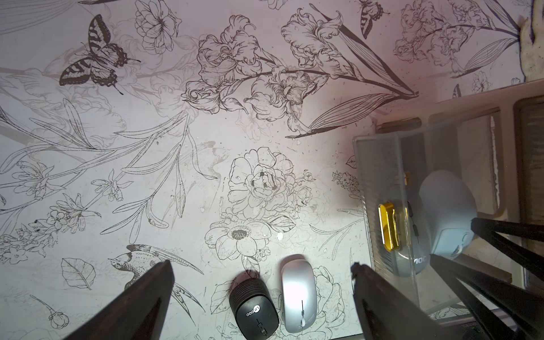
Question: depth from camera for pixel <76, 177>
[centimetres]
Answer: Roughly 23.6 centimetres from the viewpoint.

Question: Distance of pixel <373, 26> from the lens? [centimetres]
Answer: 32.6 centimetres from the camera.

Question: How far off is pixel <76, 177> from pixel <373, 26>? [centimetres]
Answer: It's about 49.1 centimetres.

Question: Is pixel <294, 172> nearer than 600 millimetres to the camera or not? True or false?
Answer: true

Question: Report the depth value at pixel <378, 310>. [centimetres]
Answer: It's about 7.6 centimetres away.

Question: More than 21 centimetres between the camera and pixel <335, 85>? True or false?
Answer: true

